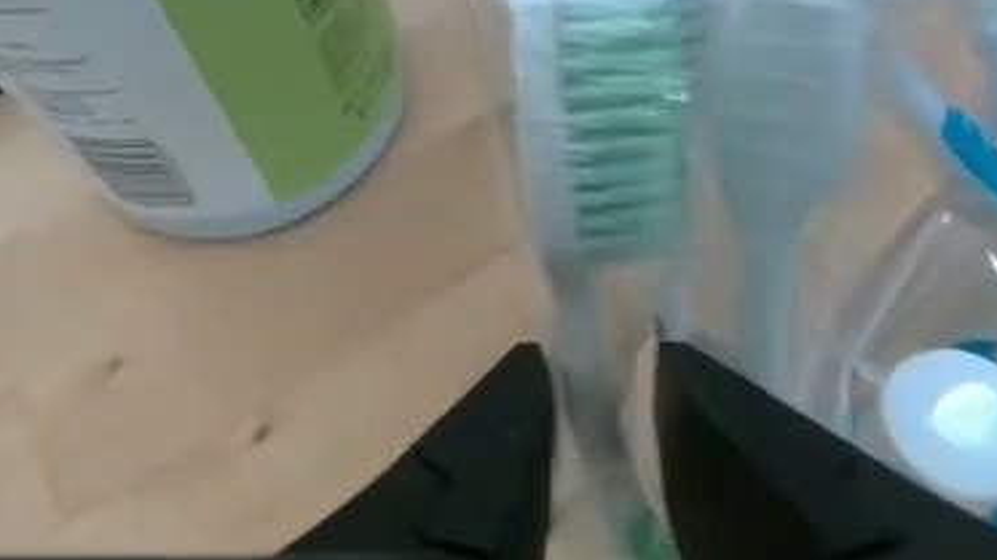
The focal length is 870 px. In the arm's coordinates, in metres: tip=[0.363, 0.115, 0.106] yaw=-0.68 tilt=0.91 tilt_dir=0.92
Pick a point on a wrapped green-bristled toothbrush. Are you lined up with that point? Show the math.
Wrapped green-bristled toothbrush: at (609, 132)
Spot straight below the gripper: (595, 378)
Error right in the picture ≈ 0.002 m
Error up in the picture ≈ 0.023 m
Picture right, in the arm's axes = (cos(yaw), sin(yaw)) = (cos(-0.68), sin(-0.68)) = (0.778, -0.629)
Picture up, in the arm's axes = (-sin(yaw), cos(yaw)) = (0.629, 0.778)
Move = error right * picture right + error up * picture up = 0.002 * (0.778, -0.629) + 0.023 * (0.629, 0.778) = (0.016, 0.017) m
Target = tip + move = (0.363, 0.115) + (0.016, 0.017) = (0.379, 0.132) m
Length of the move = sqrt(0.016^2 + 0.017^2) = 0.023 m
Lined up (within 0.02 m)? 0.023 >= 0.02, so no
